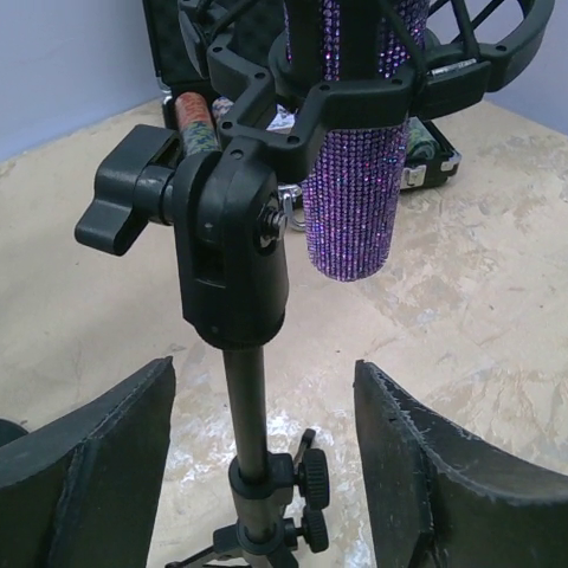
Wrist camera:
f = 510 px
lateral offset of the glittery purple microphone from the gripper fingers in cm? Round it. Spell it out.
Right: three centimetres
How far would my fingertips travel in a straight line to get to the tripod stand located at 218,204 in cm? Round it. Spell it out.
Seven centimetres
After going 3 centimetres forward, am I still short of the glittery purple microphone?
Yes
